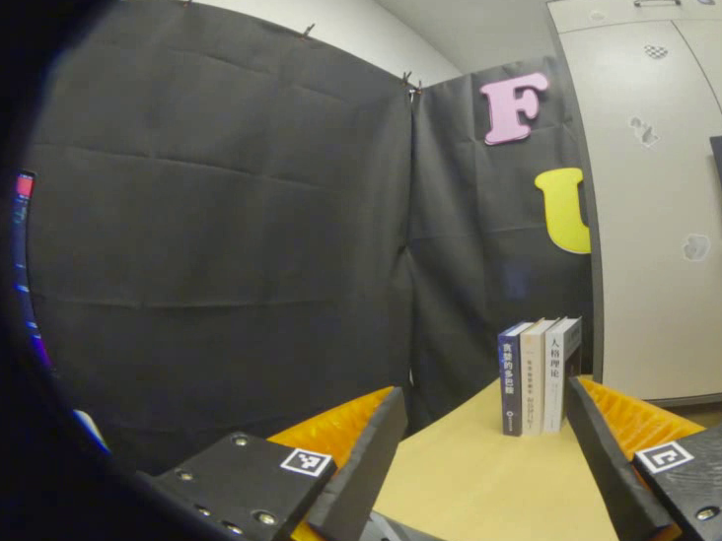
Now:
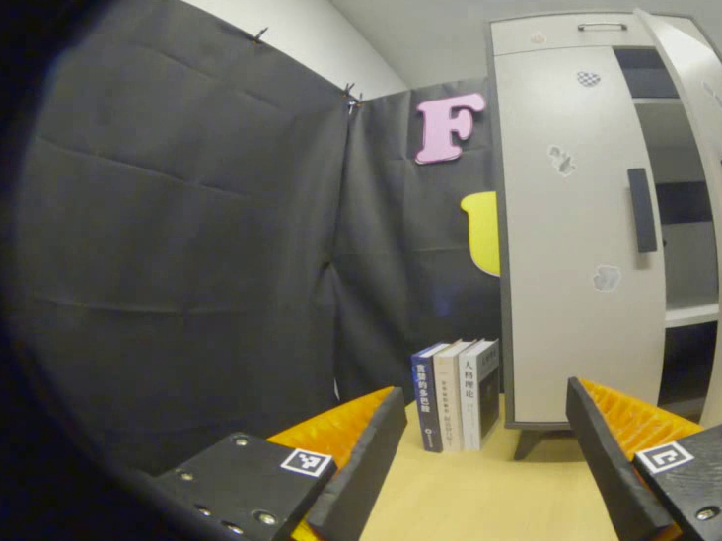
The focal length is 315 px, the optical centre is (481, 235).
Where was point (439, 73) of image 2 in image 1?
[492, 57]
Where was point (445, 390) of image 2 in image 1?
[530, 370]
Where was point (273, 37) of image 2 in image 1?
[321, 33]
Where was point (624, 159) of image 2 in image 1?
[704, 127]
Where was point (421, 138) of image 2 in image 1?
[488, 119]
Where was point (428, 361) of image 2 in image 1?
[515, 340]
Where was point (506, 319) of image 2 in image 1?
[597, 293]
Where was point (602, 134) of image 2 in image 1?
[678, 104]
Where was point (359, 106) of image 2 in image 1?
[420, 93]
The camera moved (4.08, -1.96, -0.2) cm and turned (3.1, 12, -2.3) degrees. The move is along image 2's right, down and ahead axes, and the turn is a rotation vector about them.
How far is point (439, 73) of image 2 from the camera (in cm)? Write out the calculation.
Match in image 1: (492, 57)
Lens distortion: too large to triangulate
Estimated depth ≈ 293.3 cm
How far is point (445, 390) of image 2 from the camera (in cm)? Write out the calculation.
Match in image 1: (530, 370)
Lens distortion: too large to triangulate
Estimated depth ≈ 57.8 cm
